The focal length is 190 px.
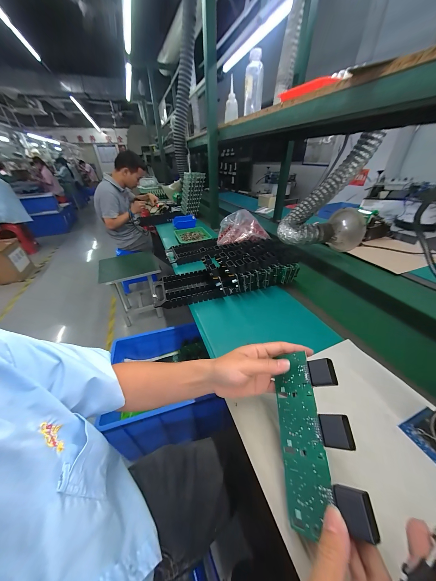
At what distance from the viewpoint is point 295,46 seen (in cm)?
94.9

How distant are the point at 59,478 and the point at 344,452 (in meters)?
0.365

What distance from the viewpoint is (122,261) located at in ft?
4.927

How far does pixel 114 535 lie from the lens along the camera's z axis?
0.841ft

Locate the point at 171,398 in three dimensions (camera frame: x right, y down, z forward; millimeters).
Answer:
(-81, 189, 332)

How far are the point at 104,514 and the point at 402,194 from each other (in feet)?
8.595

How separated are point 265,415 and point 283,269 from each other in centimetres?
38.9

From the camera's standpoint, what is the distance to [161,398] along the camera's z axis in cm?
33.2

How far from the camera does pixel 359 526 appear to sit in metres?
0.168

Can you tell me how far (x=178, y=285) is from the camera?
0.631m

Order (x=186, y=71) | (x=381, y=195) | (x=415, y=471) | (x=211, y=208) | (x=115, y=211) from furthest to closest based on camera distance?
1. (x=381, y=195)
2. (x=211, y=208)
3. (x=115, y=211)
4. (x=186, y=71)
5. (x=415, y=471)

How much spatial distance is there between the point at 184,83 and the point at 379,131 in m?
1.206

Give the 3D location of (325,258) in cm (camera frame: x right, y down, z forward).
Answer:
(46.6, -13.7, 81.6)

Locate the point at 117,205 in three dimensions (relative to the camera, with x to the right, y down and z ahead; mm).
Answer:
(-776, -657, 1462)

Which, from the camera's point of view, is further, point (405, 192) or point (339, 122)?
point (405, 192)

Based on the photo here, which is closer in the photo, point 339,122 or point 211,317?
point 211,317

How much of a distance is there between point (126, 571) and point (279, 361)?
319 mm

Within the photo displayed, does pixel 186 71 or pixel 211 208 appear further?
pixel 211 208

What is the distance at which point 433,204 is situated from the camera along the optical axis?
4.752 ft

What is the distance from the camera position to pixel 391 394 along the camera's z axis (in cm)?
32.7

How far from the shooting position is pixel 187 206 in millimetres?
1287

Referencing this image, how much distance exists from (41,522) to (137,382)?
176 mm

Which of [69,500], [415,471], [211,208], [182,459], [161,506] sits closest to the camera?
[69,500]
